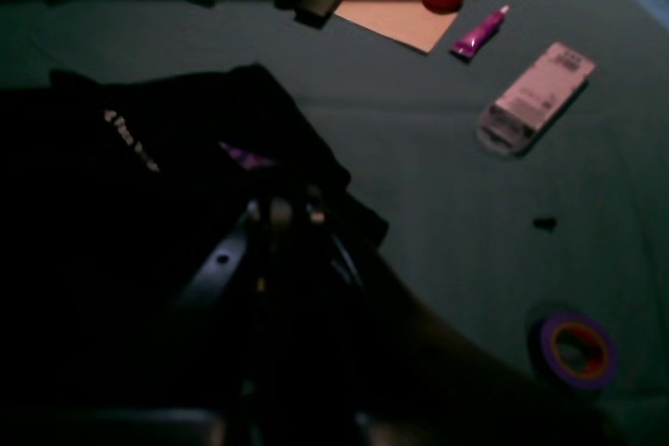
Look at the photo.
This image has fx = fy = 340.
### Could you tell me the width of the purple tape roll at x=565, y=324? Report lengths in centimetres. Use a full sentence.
A grasp on the purple tape roll at x=565, y=324 requires a jaw opening of about 4.9 centimetres.

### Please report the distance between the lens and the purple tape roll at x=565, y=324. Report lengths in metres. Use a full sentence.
The purple tape roll at x=565, y=324 has a depth from the camera of 0.241 metres.

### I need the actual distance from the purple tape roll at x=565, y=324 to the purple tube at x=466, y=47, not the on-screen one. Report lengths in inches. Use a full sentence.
The segment joining the purple tape roll at x=565, y=324 and the purple tube at x=466, y=47 has a length of 11.5 inches.

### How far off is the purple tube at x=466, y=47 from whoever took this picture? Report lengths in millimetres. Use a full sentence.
The distance between the lens and the purple tube at x=466, y=47 is 366 millimetres.

